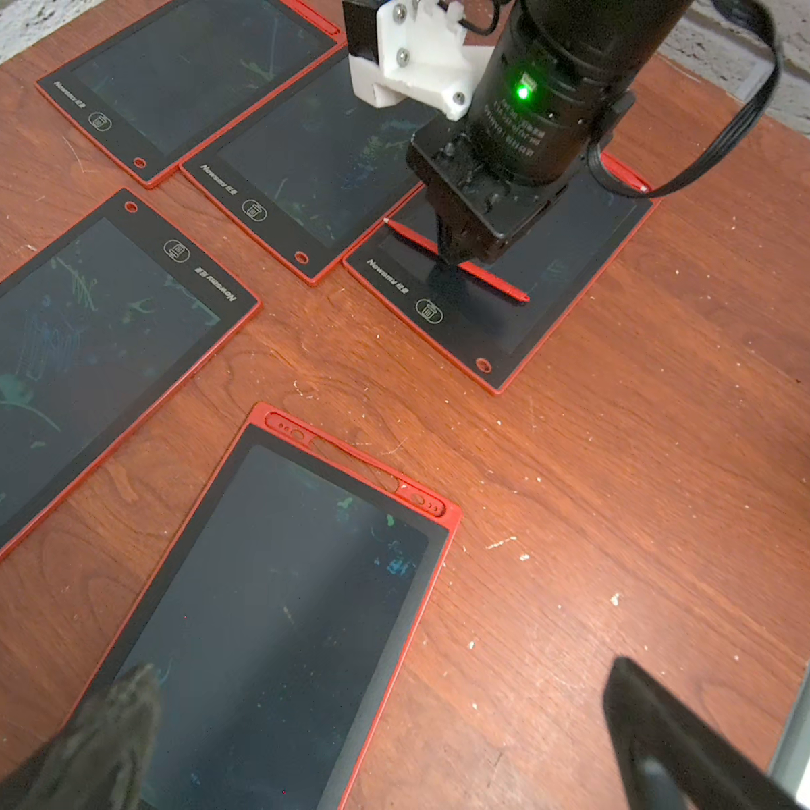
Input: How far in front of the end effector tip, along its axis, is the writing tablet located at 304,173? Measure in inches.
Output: 12.5
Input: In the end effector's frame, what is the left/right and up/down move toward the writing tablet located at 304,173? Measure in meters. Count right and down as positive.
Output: [-0.062, -0.087]
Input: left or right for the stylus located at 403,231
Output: right
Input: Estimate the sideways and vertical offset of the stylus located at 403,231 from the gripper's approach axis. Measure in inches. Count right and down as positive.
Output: [0.4, -2.0]
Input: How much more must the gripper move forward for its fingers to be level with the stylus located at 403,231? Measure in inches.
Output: 11.2
